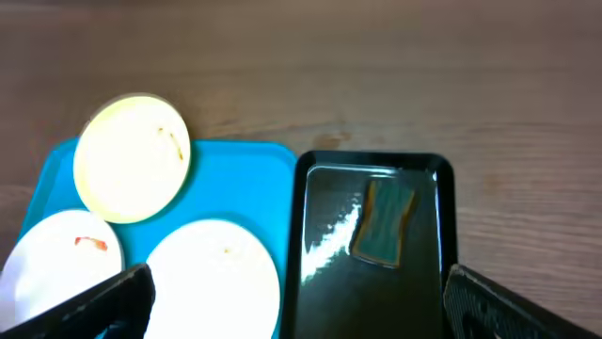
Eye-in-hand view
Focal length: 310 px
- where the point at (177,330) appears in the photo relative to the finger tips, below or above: below
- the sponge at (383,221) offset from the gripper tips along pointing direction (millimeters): 239
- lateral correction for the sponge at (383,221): right
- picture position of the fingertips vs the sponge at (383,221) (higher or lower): lower
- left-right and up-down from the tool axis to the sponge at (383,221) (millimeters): 102 right, then 142 down
